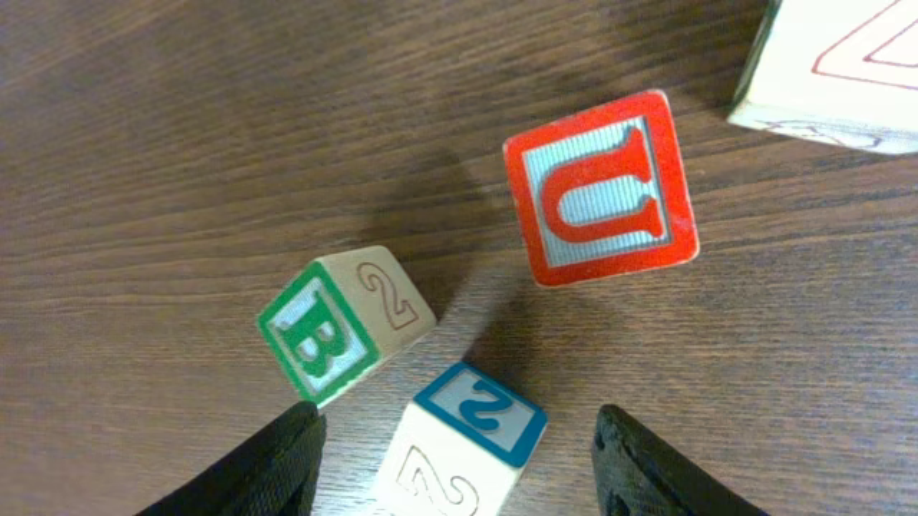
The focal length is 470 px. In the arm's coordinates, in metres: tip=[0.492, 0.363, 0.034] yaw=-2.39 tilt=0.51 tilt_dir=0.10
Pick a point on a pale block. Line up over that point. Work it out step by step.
Pale block: pixel (469, 430)
Going straight down, the gripper lands at: (511, 366)
Gap right in the picture ≈ -0.002 m
Gap up in the picture ≈ -0.006 m
Picture right, in the arm's axes = (cos(yaw), sin(yaw)) = (cos(-2.39), sin(-2.39)) = (-0.731, -0.683)
Picture up, in the arm's axes = (-sin(yaw), cos(yaw)) = (0.683, -0.731)
Move = gap right × picture right + gap up × picture up = -0.002 × (-0.731, -0.683) + (-0.006) × (0.683, -0.731) = (-0.003, 0.006) m
Target = tip + move = (0.492, 0.363) + (-0.003, 0.006) = (0.489, 0.369) m
Distance to move = √((-0.003)² + 0.006²) = 0.007 m
Lined up to begin with (within 0.02 m)? 0.007 < 0.02, so yes
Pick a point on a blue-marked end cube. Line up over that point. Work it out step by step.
Blue-marked end cube: pixel (469, 402)
Going straight down, the gripper lands at: (511, 366)
Gap right in the picture ≈ -0.006 m
Gap up in the picture ≈ -0.004 m
Picture right, in the arm's axes = (cos(yaw), sin(yaw)) = (cos(-2.39), sin(-2.39)) = (-0.731, -0.683)
Picture up, in the arm's axes = (-sin(yaw), cos(yaw)) = (0.683, -0.731)
Move = gap right × picture right + gap up × picture up = -0.006 × (-0.731, -0.683) + (-0.004) × (0.683, -0.731) = (0.002, 0.007) m
Target = tip + move = (0.492, 0.363) + (0.002, 0.007) = (0.494, 0.370) m
Distance to move = √(0.002² + 0.007²) = 0.007 m
Lined up to begin with (within 0.02 m)? 0.007 < 0.02, so yes
